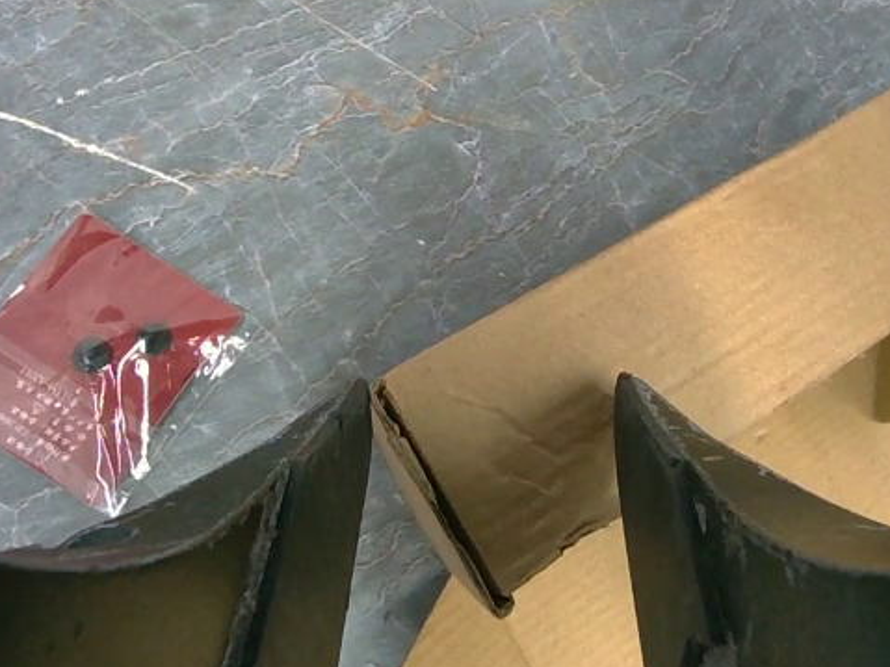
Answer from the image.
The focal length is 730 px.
Operator: To set a sponge in the opposite half of the image from the part of the box at (855,313), should the robot put it in the right or left half?
Robot: Left.
Operator: If this photo were printed on thin paper and viewed from the printed side, on which side would the red packet at (71,378) be: left or right?
Robot: Left.
Operator: Suppose I mirror this picture across its vertical axis. Would the box at (855,313) then appear on the left or right?
Robot: Left.
